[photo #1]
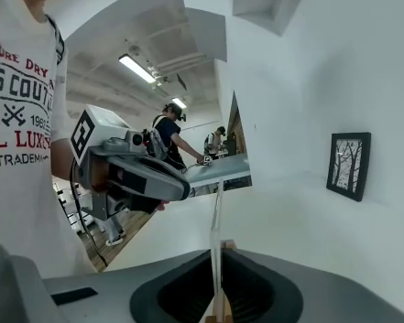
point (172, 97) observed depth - 4.52 m
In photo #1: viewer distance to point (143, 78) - 2.90 m
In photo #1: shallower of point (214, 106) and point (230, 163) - Point (230, 163)
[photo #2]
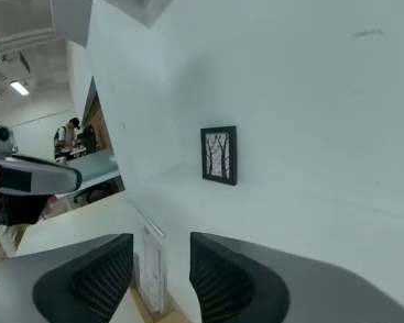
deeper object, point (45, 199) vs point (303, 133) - Point (303, 133)
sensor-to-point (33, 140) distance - 3.37 m
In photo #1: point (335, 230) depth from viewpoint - 0.16 m
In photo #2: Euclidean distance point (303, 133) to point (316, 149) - 0.04 m
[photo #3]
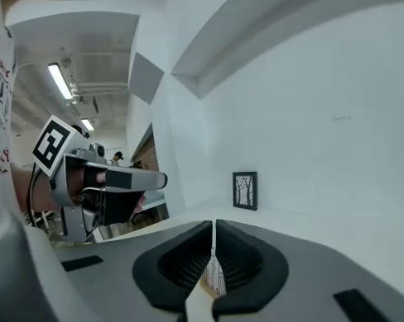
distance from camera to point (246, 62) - 0.39 m
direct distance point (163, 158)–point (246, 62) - 0.68 m
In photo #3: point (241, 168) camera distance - 0.52 m
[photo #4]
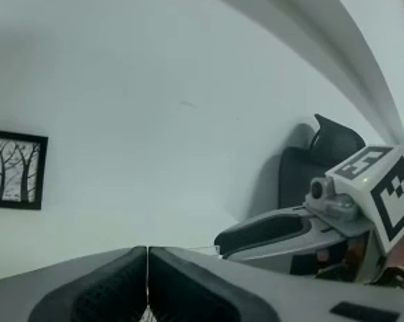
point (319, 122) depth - 0.72 m
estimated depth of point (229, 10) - 0.49 m
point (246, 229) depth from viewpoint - 0.21 m
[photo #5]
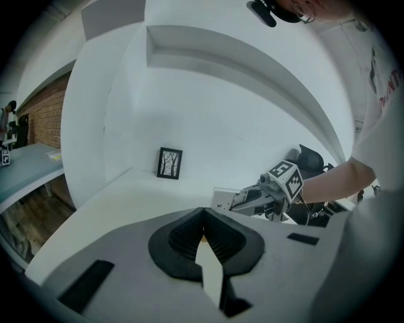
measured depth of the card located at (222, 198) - 0.20 m
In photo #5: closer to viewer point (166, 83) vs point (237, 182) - Point (166, 83)
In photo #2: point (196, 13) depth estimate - 0.36 m
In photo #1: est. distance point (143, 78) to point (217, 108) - 2.66 m
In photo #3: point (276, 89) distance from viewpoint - 0.33 m
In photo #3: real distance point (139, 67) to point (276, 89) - 0.74 m
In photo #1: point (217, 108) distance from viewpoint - 4.80 m
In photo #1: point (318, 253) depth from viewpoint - 0.14 m
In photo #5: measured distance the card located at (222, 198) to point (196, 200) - 0.21 m
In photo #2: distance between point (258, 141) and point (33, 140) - 5.95 m
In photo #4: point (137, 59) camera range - 0.39 m
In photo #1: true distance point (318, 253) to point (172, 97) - 5.07 m
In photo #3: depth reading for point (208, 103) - 0.62 m
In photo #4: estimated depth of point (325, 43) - 0.78 m
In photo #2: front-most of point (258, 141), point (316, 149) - Point (316, 149)
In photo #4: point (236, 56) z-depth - 0.54 m
